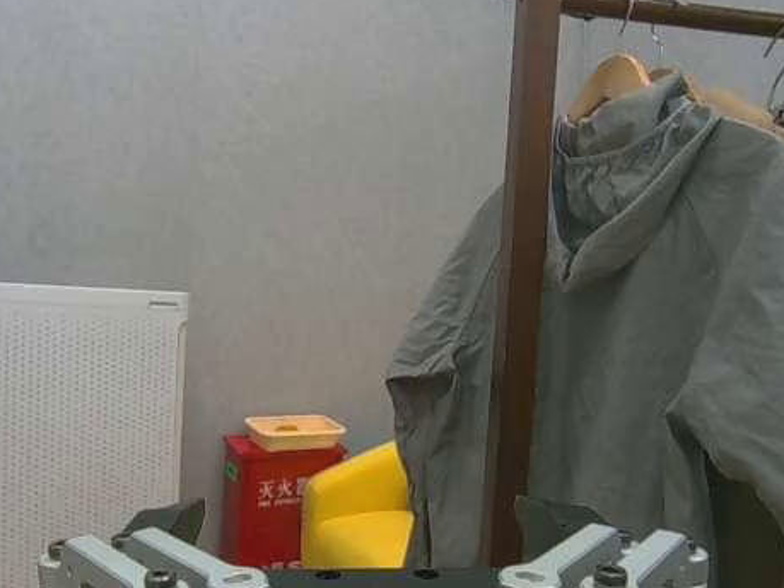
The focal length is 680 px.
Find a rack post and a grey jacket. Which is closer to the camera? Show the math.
Rack post: at (497, 522), depth ≈ 65.3 cm
Grey jacket: at (687, 373), depth ≈ 50.0 cm
Comparison: 50.0 < 65.3
Answer: grey jacket
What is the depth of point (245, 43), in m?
2.07
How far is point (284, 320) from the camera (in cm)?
224.4
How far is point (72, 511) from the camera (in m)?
1.65
